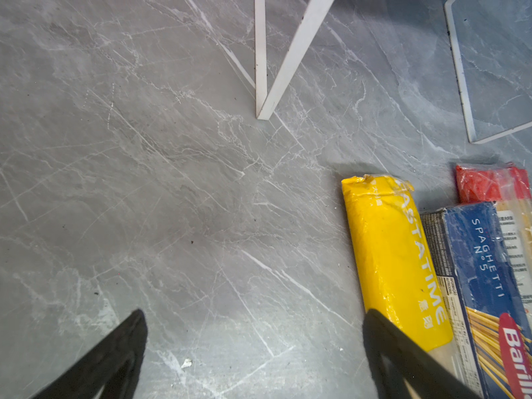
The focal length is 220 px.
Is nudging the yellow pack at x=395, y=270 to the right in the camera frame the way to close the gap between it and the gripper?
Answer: No
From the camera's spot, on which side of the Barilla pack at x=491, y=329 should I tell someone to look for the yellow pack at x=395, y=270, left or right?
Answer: Left
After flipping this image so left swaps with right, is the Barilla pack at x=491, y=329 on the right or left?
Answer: Left
